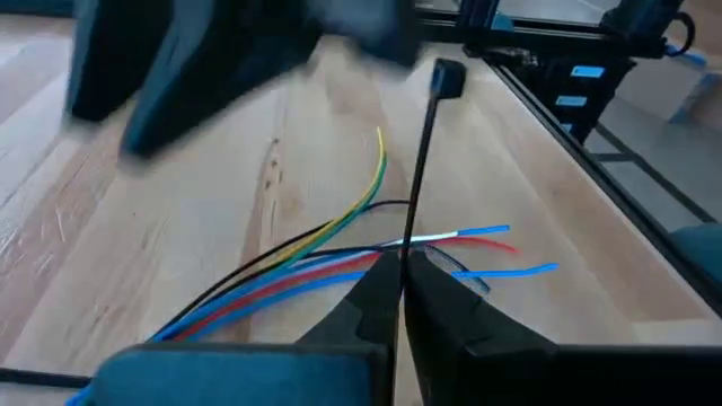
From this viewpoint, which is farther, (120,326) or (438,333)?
(120,326)

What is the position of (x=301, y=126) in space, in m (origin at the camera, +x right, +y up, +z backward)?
(-0.047, 0.060, -0.280)

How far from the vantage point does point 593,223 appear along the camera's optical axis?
0.23m

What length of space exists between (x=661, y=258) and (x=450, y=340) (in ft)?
0.73

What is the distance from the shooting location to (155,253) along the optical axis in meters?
0.18

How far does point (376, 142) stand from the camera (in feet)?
0.90

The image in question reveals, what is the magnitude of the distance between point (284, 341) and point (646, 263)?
209mm

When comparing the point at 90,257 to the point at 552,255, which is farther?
the point at 552,255

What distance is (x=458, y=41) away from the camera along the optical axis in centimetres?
46.0

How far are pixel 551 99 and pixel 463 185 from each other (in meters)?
0.37

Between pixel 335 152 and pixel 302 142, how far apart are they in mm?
26

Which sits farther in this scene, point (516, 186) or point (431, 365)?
point (516, 186)

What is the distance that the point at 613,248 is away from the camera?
21.8cm

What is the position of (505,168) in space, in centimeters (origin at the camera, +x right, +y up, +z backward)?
(10.6, 2.8, -27.1)

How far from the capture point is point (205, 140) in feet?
0.83

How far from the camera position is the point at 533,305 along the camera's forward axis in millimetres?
184

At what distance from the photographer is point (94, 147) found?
23.2 cm
